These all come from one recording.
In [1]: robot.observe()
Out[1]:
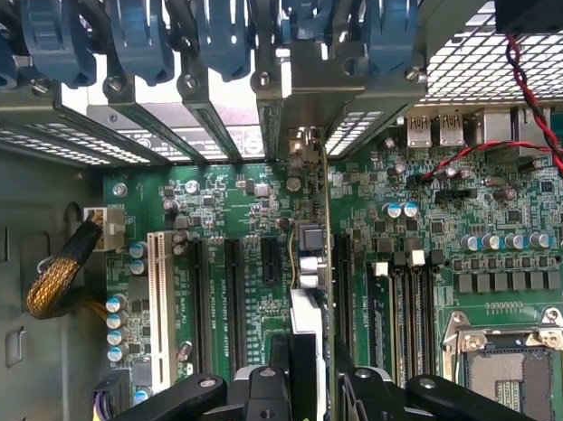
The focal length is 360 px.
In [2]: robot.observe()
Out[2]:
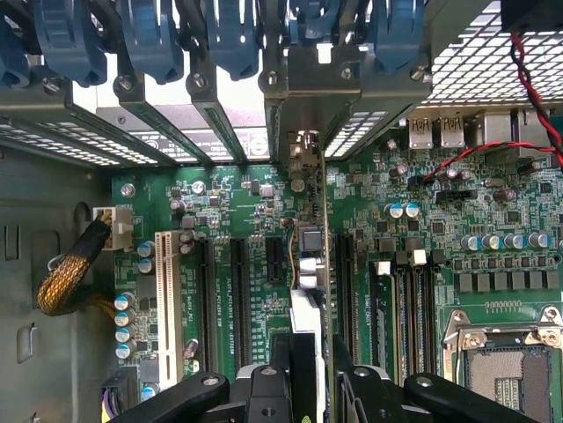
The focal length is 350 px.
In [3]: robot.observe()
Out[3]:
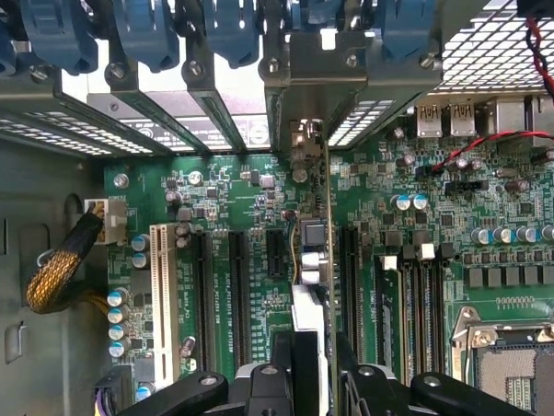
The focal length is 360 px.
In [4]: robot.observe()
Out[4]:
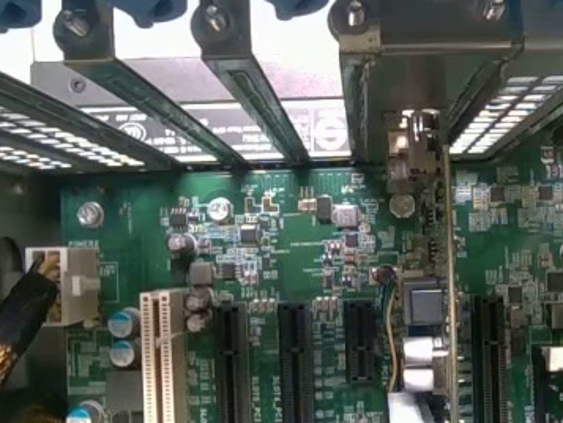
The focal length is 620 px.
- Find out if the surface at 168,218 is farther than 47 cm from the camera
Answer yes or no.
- no
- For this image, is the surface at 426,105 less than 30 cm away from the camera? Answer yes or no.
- yes
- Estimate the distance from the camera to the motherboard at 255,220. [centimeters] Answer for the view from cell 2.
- It's 20.5 cm away.
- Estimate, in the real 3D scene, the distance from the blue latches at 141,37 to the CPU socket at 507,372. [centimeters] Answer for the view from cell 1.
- My estimate is 24.5 cm.
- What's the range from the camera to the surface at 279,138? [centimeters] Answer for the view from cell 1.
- Around 15.0 cm.
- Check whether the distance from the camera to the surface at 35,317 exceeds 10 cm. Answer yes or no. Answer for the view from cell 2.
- yes
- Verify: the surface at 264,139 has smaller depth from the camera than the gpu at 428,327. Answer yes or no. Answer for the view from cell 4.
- no
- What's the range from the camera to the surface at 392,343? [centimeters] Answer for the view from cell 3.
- Somewhere near 20.3 cm.
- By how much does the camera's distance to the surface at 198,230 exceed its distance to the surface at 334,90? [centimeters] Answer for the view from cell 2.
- Around 10.9 cm, I think.
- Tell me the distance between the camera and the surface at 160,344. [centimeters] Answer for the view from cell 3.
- 19.2 cm, roughly.
